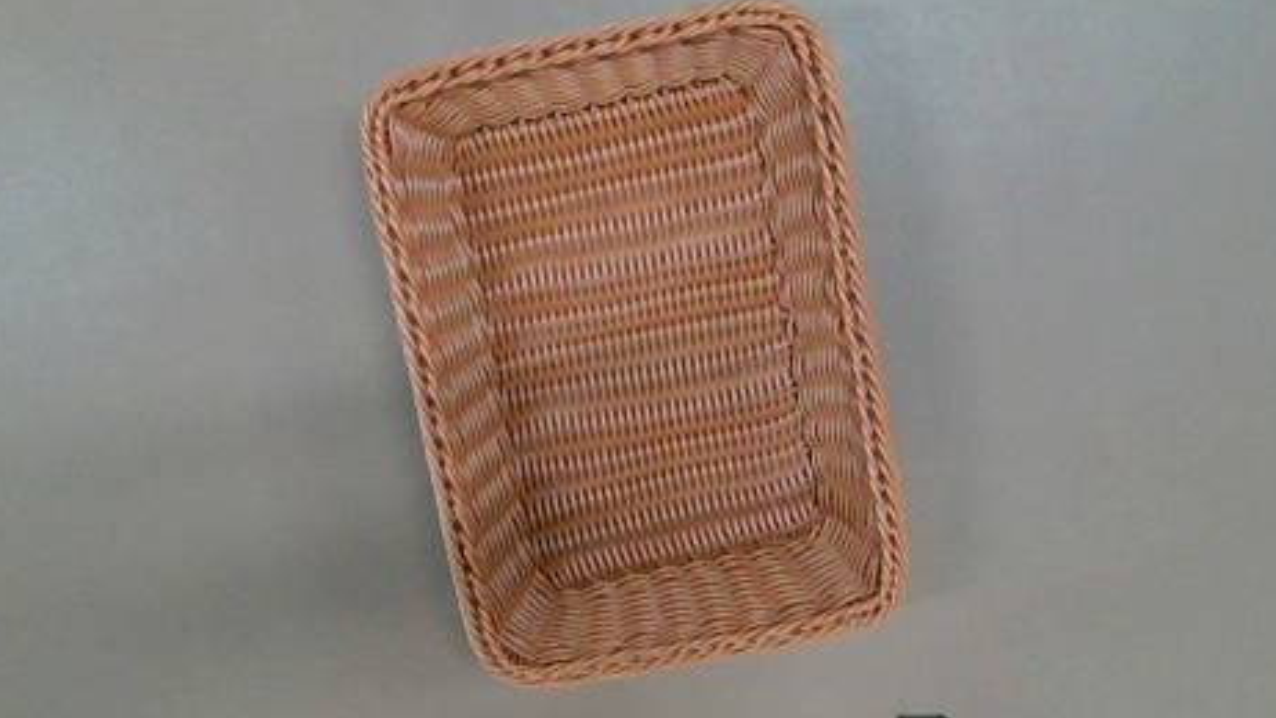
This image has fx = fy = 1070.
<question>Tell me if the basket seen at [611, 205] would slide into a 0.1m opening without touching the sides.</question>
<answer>no</answer>
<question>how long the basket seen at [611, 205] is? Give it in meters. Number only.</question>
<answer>0.339</answer>
